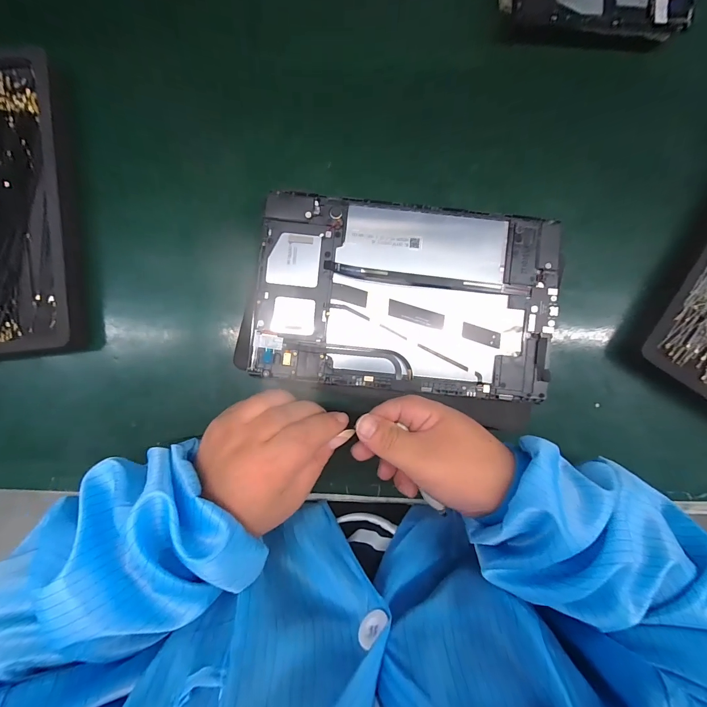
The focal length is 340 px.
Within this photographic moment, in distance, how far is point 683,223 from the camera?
0.312 m

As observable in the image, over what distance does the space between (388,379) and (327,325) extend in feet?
0.217

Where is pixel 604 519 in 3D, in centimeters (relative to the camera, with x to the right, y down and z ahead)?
(14.2, 9.4, 19.3)

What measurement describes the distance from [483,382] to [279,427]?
166mm

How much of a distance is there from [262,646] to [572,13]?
508mm

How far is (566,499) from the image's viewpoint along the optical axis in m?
0.197

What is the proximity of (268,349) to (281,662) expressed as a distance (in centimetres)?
19.2

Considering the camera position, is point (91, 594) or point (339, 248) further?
point (339, 248)

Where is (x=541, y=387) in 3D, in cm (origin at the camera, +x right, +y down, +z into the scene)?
(15.2, 2.8, 27.4)

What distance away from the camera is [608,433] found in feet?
0.998

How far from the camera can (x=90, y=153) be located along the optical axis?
28.4 centimetres

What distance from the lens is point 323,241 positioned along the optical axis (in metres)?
0.275

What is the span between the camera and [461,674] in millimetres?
171

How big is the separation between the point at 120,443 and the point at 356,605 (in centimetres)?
23.6

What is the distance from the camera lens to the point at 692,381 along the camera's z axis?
28.4cm

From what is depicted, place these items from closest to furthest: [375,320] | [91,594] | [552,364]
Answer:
[91,594] < [375,320] < [552,364]

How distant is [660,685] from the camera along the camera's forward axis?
15.7 cm

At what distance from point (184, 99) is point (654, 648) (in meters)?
0.519

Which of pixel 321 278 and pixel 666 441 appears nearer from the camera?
pixel 321 278

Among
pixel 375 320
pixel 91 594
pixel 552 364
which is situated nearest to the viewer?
pixel 91 594

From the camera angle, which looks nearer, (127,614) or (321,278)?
(127,614)

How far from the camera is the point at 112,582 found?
182 millimetres

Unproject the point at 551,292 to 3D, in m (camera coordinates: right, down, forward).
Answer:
(0.159, -0.049, 0.274)
